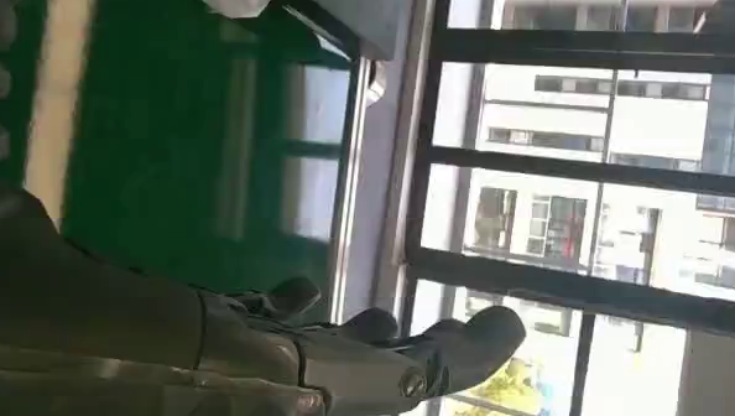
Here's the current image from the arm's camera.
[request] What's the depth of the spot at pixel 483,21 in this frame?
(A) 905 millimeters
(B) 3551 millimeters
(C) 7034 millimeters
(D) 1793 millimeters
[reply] D
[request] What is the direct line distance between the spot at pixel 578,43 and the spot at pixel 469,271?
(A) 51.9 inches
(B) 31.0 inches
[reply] B
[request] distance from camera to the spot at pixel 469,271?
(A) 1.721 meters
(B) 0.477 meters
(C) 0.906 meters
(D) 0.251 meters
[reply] A
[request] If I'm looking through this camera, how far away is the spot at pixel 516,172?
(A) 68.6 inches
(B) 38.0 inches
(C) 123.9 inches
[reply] A
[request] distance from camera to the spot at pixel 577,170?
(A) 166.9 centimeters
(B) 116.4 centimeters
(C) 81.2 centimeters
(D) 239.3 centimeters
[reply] A
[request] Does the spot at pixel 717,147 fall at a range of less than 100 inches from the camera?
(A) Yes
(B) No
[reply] A
